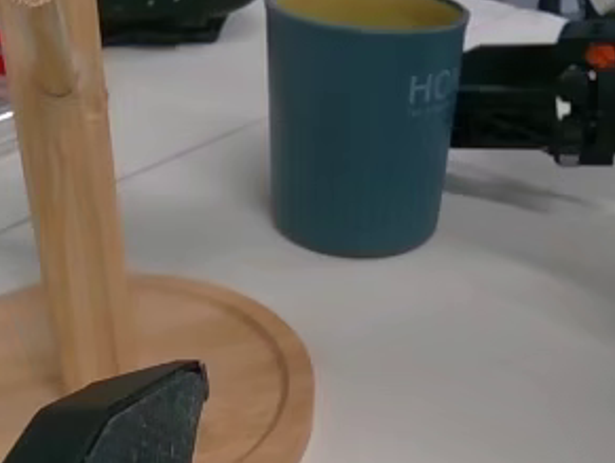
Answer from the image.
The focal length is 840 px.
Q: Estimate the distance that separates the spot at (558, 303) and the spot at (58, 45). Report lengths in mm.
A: Just about 220 millimetres.
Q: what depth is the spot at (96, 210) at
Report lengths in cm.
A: About 23.5 centimetres from the camera.
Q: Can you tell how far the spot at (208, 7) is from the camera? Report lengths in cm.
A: Estimated at 58.4 centimetres.
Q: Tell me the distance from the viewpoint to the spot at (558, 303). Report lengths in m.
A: The camera is 0.340 metres from the spot at (558, 303).
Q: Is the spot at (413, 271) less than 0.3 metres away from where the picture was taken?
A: No
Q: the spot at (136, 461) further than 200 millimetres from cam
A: No
